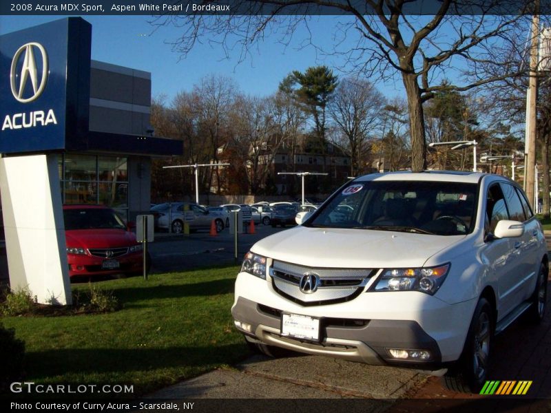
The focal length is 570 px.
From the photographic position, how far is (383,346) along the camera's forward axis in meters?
4.14

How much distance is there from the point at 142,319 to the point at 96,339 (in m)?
0.97

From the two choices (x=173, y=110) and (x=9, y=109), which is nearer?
(x=9, y=109)

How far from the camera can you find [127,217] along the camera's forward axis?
938 inches

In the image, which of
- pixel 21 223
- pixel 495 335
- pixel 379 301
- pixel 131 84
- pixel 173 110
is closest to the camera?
pixel 379 301

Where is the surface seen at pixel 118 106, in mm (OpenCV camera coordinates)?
(-6704, -4269, 24125)

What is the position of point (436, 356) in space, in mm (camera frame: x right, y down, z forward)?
(1166, 1086, 4105)

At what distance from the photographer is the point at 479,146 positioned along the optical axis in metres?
42.5

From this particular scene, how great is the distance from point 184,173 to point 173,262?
188 ft

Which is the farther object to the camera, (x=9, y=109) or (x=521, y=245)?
(x=9, y=109)

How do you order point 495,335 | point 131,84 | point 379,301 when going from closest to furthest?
point 379,301, point 495,335, point 131,84

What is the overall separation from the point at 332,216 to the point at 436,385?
1964mm

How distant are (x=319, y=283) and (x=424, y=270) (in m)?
0.80

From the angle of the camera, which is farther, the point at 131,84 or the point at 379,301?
the point at 131,84

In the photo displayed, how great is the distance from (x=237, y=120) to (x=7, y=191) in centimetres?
6151

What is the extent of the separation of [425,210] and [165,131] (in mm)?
60848

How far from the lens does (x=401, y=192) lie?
5.95 meters

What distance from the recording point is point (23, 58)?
7.68 m

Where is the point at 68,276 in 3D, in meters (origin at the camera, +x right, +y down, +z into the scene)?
(-2.75, 0.93, 7.53)

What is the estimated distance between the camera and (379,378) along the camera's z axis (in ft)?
16.3

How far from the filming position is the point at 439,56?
11523 mm

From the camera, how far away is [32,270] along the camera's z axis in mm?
7680

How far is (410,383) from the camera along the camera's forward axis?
16.1ft
